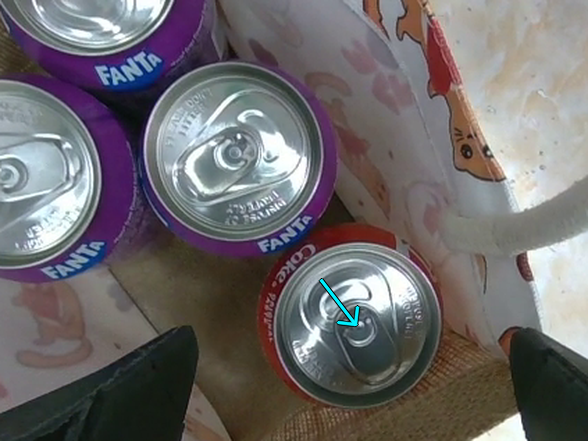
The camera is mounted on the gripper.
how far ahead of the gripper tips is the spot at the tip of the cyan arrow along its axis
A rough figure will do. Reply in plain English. Roughly 17 mm ahead of the tips.
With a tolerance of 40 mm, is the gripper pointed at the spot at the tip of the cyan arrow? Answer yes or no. Yes
